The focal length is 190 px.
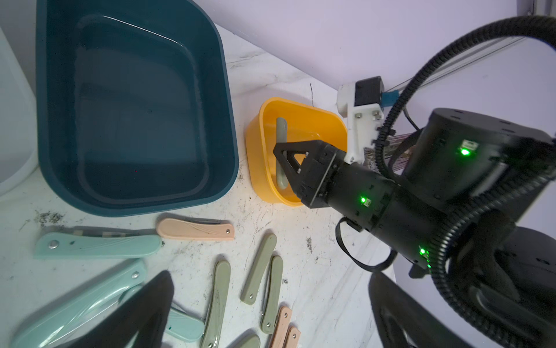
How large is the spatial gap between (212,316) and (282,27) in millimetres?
471

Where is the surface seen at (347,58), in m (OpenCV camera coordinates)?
(0.185, -0.266, 0.491)

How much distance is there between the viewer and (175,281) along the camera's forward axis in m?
0.232

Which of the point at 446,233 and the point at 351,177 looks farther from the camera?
the point at 351,177

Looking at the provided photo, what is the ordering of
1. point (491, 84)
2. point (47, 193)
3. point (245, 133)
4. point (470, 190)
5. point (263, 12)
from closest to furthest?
point (470, 190) < point (47, 193) < point (245, 133) < point (263, 12) < point (491, 84)

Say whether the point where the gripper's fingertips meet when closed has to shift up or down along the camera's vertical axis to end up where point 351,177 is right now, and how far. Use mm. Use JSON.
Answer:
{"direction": "up", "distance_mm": 45}

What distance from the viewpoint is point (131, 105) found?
0.783 ft

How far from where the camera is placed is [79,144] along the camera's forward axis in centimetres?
20.0

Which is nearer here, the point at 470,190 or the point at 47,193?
the point at 470,190

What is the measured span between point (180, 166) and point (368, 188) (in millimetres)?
228

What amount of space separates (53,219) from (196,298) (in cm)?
16.4

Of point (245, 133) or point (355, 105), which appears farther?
point (245, 133)

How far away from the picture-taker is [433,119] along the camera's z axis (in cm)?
14.6

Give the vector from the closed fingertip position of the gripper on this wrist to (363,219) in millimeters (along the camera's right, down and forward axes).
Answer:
(90, -6, 99)

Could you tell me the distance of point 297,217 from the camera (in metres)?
0.377

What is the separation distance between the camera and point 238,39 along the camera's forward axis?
14.87 inches

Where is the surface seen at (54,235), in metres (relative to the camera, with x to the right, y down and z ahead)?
(-0.197, 0.054, 0.175)

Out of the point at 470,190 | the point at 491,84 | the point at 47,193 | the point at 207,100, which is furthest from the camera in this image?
the point at 491,84

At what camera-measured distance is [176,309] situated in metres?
0.221

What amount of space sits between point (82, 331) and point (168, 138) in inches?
7.78

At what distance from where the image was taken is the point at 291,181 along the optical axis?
244mm

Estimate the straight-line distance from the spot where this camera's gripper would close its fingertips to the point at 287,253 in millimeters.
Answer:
264

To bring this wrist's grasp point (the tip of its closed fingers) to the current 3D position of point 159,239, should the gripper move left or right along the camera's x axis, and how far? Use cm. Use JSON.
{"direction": "left", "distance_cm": 13.0}

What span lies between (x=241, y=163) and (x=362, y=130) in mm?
186

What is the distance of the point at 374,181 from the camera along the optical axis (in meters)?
0.195

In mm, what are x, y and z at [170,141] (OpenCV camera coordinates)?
(-136, -37, 258)

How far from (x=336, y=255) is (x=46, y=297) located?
1.399 feet
